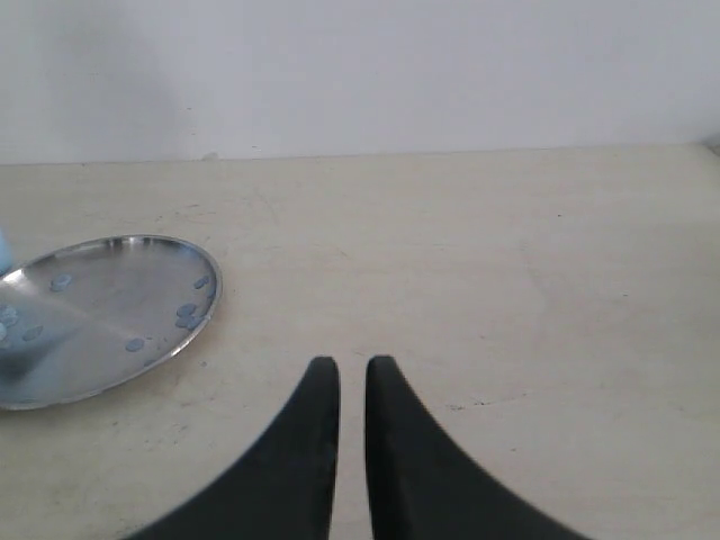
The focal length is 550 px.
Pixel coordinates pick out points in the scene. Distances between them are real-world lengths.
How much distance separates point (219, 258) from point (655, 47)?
1.644 ft

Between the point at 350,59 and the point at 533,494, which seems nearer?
the point at 533,494

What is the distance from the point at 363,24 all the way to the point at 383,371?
0.554 metres

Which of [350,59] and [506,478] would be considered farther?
[350,59]

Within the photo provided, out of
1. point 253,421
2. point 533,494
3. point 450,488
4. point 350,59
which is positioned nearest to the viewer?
point 450,488

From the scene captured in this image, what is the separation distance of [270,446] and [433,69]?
1.942 feet

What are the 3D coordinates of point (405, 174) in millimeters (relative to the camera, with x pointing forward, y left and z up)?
(638, -54, 83)

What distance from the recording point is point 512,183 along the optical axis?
23.75 inches

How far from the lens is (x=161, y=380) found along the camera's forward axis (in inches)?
15.00

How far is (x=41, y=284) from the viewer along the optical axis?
1.597 feet

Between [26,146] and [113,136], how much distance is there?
0.115 meters

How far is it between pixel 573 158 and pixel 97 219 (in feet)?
1.752

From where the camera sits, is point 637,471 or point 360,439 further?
point 637,471

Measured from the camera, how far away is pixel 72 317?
0.449 m

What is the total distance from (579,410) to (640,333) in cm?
9.3

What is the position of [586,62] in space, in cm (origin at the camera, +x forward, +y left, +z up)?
(60.5, -24.7, 20.0)

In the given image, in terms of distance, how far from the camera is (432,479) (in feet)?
0.236

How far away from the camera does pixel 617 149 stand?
66.2 cm

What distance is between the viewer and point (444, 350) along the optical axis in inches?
15.32

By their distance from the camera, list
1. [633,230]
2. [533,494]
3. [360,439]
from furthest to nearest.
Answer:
[633,230] → [533,494] → [360,439]

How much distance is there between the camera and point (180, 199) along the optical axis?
0.617 m

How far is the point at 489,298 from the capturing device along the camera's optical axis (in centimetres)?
43.6

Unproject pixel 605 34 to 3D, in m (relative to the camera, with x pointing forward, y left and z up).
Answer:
(0.588, -0.260, 0.223)
